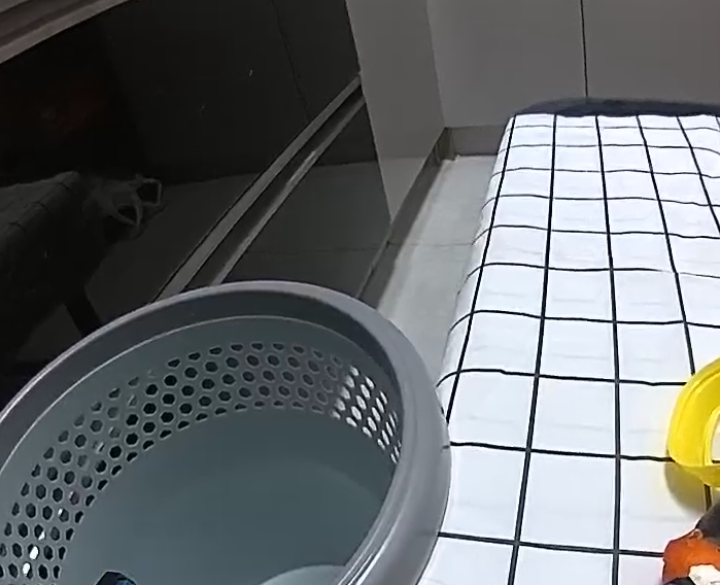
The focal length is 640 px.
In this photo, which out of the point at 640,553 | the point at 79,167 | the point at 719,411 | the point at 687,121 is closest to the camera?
the point at 640,553

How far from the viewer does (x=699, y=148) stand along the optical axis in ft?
1.540

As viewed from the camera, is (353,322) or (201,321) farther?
(201,321)

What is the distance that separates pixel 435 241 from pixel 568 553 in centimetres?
106.3

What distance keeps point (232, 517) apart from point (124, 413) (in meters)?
0.122

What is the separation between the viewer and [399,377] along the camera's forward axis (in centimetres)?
27.3

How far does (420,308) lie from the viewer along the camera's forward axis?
3.567 ft

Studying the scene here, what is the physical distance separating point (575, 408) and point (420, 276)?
2.936 ft

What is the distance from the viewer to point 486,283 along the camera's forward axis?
0.361 m

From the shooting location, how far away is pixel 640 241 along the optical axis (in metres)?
0.374

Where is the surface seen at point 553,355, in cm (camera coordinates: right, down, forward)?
(9.6, 3.0, 30.3)

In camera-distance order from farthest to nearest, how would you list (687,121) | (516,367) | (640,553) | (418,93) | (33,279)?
(418,93)
(687,121)
(33,279)
(516,367)
(640,553)

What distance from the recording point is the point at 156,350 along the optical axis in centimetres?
38.3

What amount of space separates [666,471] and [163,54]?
51.4cm

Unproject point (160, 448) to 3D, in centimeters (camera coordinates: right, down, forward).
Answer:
(-13.7, 10.2, 40.5)

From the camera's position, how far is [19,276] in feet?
1.271

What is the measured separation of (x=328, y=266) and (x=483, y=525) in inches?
26.87

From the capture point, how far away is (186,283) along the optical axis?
575 mm

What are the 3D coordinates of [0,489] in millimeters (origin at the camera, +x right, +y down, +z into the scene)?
(-210, 104, 309)

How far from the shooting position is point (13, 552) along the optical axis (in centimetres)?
30.3

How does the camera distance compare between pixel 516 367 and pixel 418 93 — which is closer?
pixel 516 367

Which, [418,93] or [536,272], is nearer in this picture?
[536,272]

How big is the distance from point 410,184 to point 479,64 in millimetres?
388
